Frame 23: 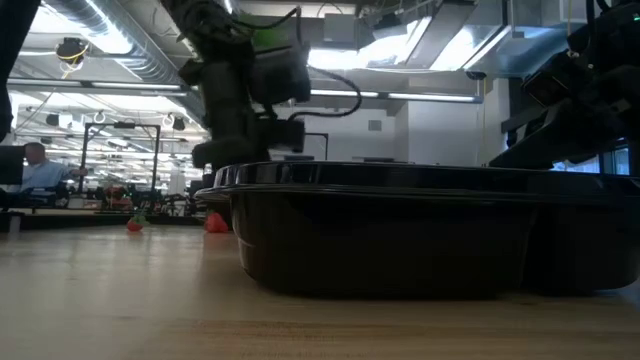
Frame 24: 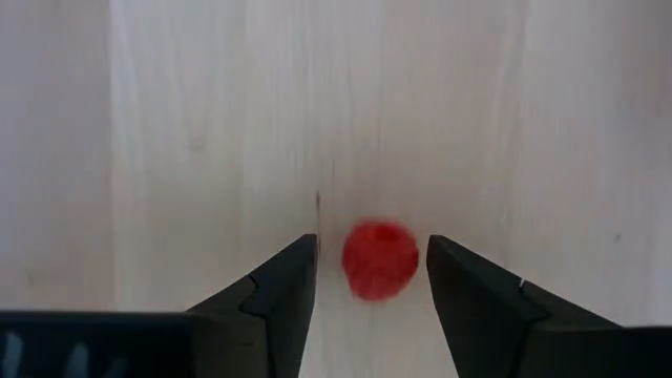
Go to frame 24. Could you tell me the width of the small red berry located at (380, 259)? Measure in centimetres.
around 2.8 cm
